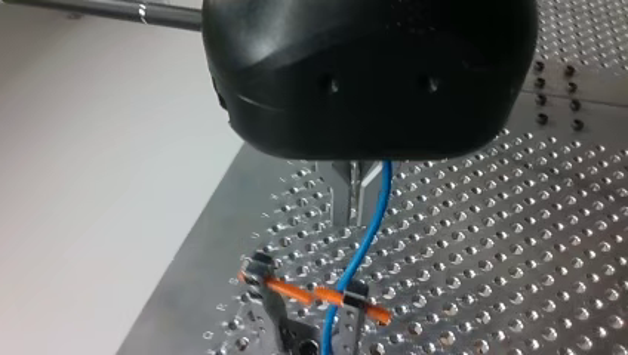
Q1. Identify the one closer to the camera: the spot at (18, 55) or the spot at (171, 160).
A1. The spot at (171, 160)

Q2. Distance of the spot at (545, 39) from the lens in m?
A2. 0.511 m

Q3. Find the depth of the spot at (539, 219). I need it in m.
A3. 0.329 m

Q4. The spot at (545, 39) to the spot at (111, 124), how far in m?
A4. 0.475 m

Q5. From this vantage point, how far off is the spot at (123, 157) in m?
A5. 0.404 m

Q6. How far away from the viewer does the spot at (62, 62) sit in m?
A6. 0.534 m

